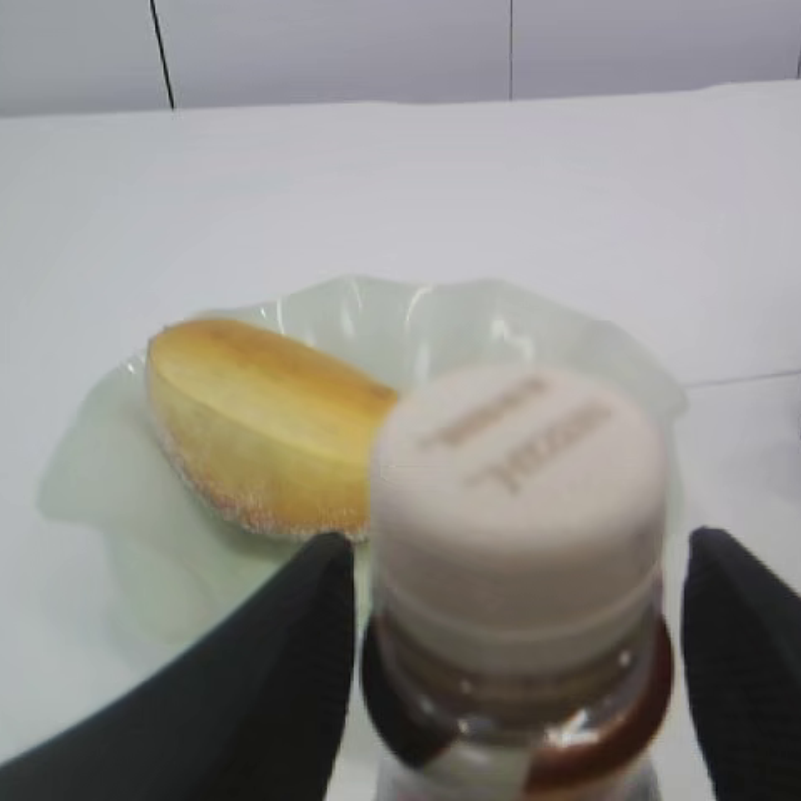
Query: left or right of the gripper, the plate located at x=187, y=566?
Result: left
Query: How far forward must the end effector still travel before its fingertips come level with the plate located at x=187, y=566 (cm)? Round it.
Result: 14
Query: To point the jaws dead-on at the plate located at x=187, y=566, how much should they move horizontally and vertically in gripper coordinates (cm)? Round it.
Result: left: 11, down: 9
